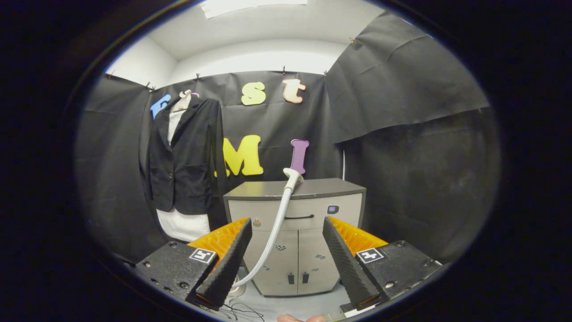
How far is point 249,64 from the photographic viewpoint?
3.287 feet

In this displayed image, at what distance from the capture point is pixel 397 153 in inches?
20.47

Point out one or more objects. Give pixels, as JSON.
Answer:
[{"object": "white ceiling", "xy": [248, 36]}]

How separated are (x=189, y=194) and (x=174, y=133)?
315 millimetres

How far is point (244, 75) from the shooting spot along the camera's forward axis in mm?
957

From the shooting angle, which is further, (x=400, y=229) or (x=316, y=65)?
(x=316, y=65)

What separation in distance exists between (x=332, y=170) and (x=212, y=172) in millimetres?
792

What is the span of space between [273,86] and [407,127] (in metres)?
0.997

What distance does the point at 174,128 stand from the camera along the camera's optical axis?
491mm

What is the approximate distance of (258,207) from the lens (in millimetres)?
466

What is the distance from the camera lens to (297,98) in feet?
3.334

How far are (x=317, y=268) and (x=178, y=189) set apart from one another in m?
0.759

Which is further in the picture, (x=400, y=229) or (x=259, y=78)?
(x=259, y=78)

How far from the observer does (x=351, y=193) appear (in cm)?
47.7

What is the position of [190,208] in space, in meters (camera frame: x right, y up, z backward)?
(-0.434, -0.229, -0.485)

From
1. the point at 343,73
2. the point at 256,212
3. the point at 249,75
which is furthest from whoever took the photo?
the point at 249,75

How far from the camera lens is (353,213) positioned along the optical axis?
0.478 metres

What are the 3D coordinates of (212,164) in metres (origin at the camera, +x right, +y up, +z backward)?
(-0.339, -0.010, -0.562)
